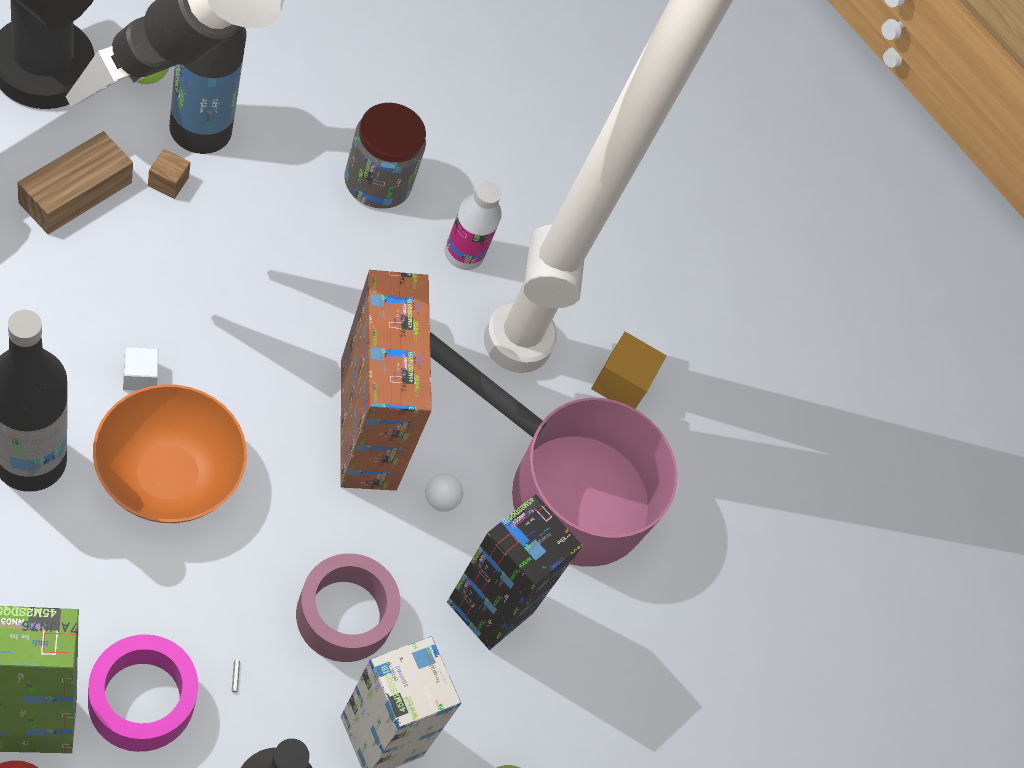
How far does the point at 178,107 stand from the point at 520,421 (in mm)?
556

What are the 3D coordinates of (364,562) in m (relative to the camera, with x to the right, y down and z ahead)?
(-0.157, 0.190, 1.763)

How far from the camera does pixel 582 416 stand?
190.1 cm

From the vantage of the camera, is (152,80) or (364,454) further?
(152,80)

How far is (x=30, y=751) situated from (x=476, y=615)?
474mm

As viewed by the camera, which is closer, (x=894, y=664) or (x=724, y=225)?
(x=894, y=664)

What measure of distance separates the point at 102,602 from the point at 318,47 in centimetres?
79.1

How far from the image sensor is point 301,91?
2084 mm

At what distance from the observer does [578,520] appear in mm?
1896

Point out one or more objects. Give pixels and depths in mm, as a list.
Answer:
- block (629, 371): 1940 mm
- jar (385, 155): 1934 mm

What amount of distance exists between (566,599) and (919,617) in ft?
1.415

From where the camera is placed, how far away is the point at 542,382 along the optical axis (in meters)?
1.973

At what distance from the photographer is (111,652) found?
65.19 inches

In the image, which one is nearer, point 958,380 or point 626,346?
point 626,346

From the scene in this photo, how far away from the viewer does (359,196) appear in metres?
2.014

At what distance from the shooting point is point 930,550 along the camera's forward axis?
1993 millimetres

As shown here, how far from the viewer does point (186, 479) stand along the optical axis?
1806mm

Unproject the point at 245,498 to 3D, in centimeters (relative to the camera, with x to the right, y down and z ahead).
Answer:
(-29.3, 12.6, 181.7)
